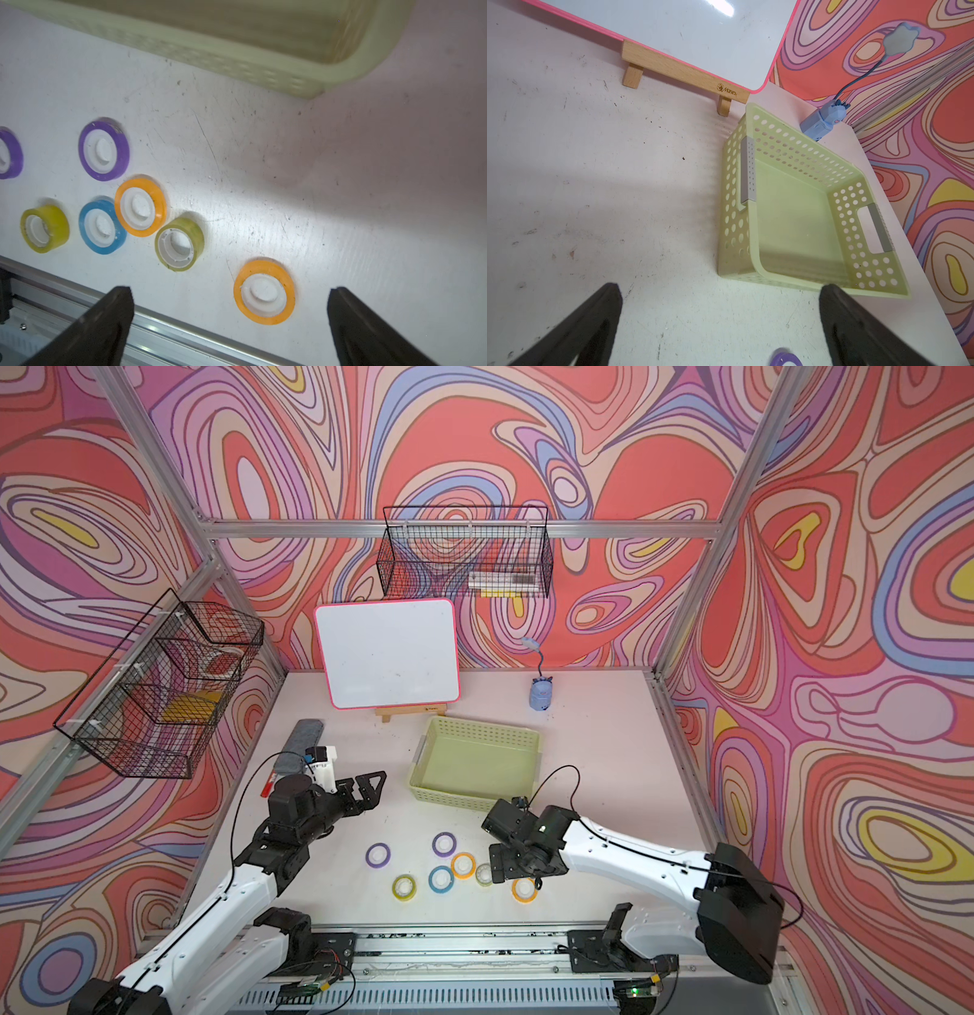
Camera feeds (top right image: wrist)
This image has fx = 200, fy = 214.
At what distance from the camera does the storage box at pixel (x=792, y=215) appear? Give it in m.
roughly 0.360 metres
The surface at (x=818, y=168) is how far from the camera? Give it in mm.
roughly 389 millimetres
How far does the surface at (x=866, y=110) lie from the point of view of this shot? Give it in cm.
roughly 79.6 centimetres
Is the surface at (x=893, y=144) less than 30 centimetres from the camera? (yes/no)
no
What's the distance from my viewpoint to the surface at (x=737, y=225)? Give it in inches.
roughly 8.9 inches
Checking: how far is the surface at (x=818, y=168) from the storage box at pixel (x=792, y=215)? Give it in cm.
roughly 10.2 centimetres
